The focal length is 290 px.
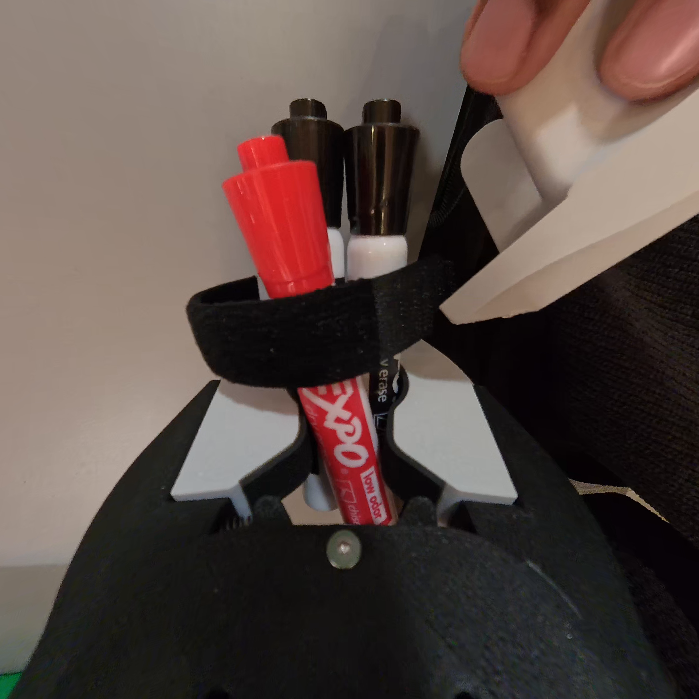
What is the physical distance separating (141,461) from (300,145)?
0.082 m

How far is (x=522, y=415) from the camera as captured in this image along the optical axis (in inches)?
9.93

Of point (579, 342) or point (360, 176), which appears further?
point (579, 342)

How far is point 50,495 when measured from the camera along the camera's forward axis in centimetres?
15.8

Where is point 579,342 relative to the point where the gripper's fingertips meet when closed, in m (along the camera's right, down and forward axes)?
(0.144, 0.005, 0.037)

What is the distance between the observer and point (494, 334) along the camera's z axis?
0.248m

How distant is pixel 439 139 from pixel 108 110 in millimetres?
151

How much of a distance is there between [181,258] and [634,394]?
0.827ft

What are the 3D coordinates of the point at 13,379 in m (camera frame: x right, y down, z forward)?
(-0.156, 0.014, 0.136)

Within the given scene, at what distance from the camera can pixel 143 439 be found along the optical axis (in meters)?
0.163

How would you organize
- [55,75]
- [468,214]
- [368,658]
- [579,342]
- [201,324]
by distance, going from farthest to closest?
[468,214] → [579,342] → [55,75] → [201,324] → [368,658]

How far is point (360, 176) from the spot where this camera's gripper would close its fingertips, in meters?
0.084

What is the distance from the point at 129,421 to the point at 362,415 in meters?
0.149

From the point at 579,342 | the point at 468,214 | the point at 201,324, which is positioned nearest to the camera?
the point at 201,324

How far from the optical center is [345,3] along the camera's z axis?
0.417ft

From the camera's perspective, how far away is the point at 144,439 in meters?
0.163

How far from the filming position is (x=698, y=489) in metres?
0.152

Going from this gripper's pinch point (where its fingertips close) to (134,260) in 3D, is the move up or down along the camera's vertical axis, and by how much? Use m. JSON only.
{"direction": "up", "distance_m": 0.032}

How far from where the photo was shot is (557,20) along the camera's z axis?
2.03 inches

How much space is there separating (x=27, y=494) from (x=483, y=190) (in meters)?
0.263

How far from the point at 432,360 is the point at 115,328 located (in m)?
0.148

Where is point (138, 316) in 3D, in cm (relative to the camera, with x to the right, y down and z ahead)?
(-10.3, -1.6, 14.3)

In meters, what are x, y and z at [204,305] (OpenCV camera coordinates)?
(-0.031, -0.009, 0.062)

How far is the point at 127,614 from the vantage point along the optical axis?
0.043m

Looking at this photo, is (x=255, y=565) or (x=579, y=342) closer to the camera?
(x=255, y=565)

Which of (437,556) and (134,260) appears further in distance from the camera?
(134,260)

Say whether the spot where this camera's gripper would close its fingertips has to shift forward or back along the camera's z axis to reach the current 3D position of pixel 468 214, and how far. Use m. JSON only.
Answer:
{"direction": "forward", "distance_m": 0.063}
